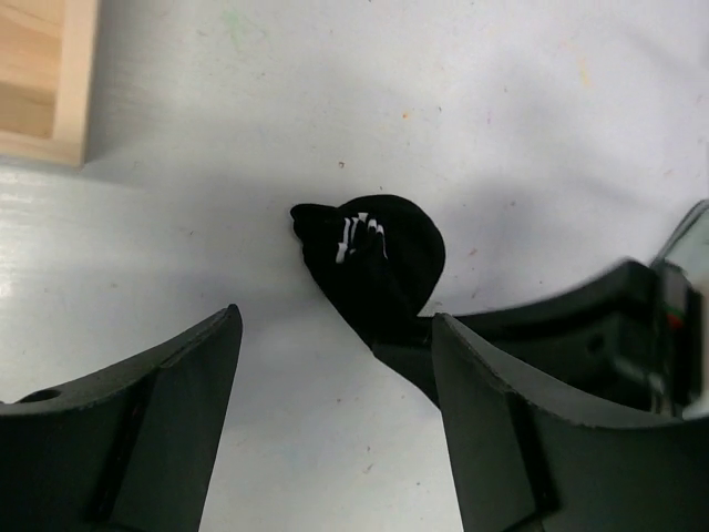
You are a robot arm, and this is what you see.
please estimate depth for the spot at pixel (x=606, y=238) Estimated at 32.9 centimeters.
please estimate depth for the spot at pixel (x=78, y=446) Estimated at 6.3 centimeters.
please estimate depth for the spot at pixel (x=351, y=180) Estimated at 21.3 centimeters.
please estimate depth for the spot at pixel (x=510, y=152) Estimated at 25.9 centimeters.
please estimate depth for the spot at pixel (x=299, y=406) Estimated at 22.8 centimeters.
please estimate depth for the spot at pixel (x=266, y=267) Estimated at 20.1 centimeters.
